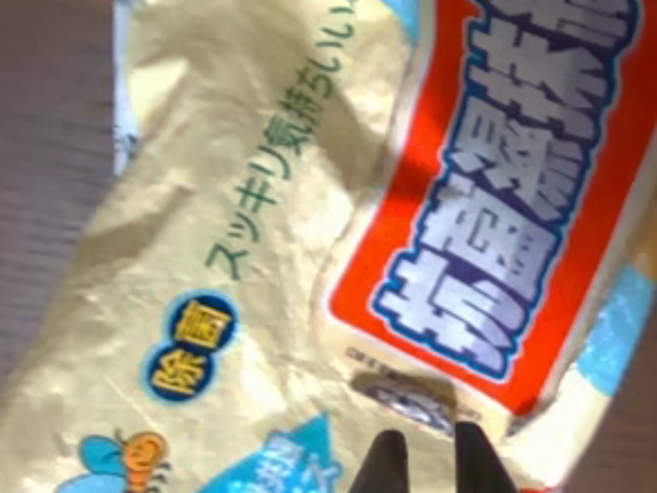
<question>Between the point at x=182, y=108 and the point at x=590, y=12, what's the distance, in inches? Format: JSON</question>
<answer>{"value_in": 2.8}</answer>
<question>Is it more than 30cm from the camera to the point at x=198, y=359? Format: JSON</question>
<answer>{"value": false}</answer>
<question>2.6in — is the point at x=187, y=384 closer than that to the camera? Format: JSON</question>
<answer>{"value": false}</answer>
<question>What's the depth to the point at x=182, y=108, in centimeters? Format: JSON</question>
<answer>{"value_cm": 13.3}</answer>
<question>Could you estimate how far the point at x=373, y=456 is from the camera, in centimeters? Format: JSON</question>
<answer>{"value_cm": 8.5}</answer>
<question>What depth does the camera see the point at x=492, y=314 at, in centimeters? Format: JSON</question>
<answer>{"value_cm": 12.5}</answer>
